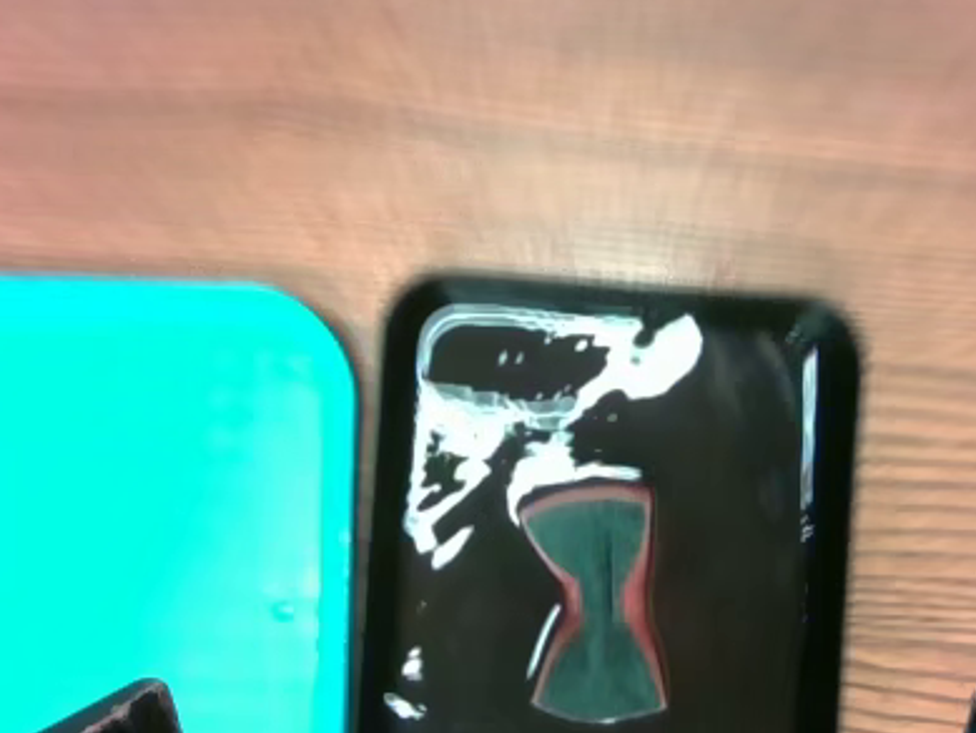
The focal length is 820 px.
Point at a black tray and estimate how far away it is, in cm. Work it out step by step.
Position in the image: (748, 606)
Edges: (369, 575), (845, 606)
Apparent size = √((845 - 369)² + (606 - 575)²) = 477 px
Physical size ≈ 19.8 cm
Depth = focal length × physical size / apparent size = 820 × 19.8 / 477 = 34.0 cm
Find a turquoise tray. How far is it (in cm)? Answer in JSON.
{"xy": [23, 533], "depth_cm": 35.0}
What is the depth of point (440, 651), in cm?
33.9
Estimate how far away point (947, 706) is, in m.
0.336
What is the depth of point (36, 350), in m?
0.352
